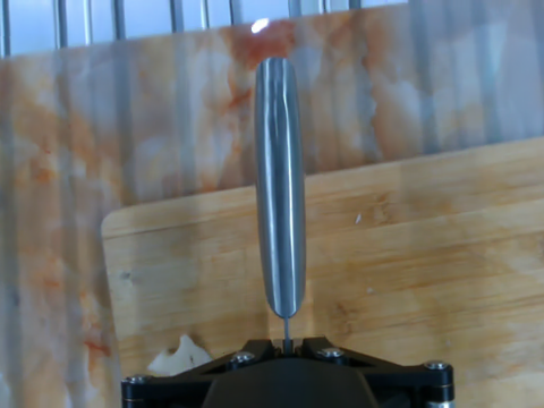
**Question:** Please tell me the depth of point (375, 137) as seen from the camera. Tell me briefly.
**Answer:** Somewhere near 333 mm.

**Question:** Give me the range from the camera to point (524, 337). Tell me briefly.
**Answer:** The camera is 299 mm from point (524, 337).

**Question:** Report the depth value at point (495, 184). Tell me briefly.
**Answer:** 309 mm.

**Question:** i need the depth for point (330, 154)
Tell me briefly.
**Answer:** Point (330, 154) sits about 334 mm away.

